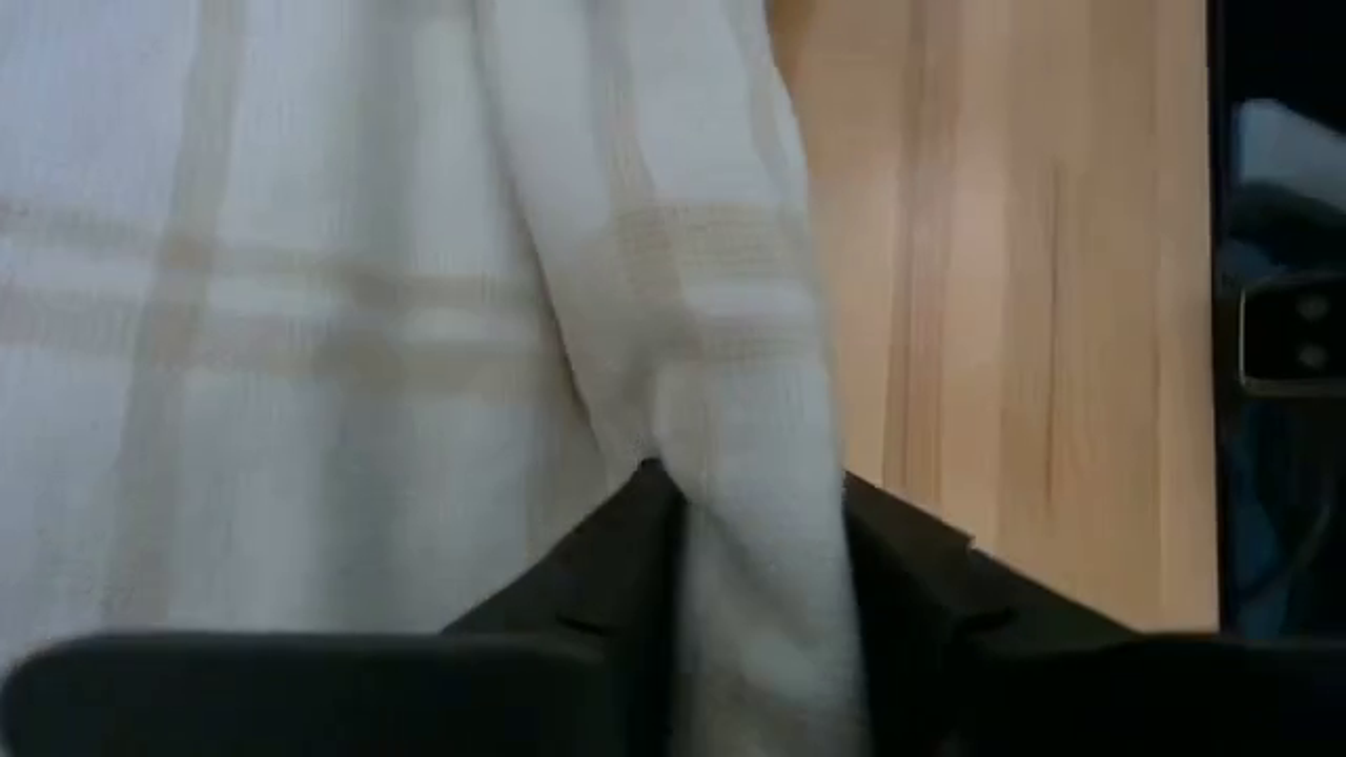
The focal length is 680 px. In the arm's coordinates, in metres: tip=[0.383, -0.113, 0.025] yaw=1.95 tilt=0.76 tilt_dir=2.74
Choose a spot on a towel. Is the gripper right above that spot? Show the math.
Towel: at (751, 551)
Going straight down, the gripper lands at: (660, 504)
Error right in the image ≈ -0.014 m, ignoring height (the point only appears right of the landing spot because of the viewpoint)
Error up in the image ≈ -0.005 m
Image right, in the arm's axes = (cos(yaw), sin(yaw)) = (cos(1.95), sin(1.95)) = (-0.370, 0.929)
Image up, in the arm's axes = (-sin(yaw), cos(yaw)) = (-0.929, -0.370)
Move = error right · image right + error up · image up = -0.014 · (-0.370, 0.929) + (-0.005) · (-0.929, -0.370) = (0.010, -0.011) m
Target = tip + move = (0.383, -0.113) + (0.010, -0.011) = (0.393, -0.124) m
Distance to move = √(0.010² + (-0.011)²) = 0.015 m
Lined up (within 0.02 m)? 0.015 < 0.02, so yes
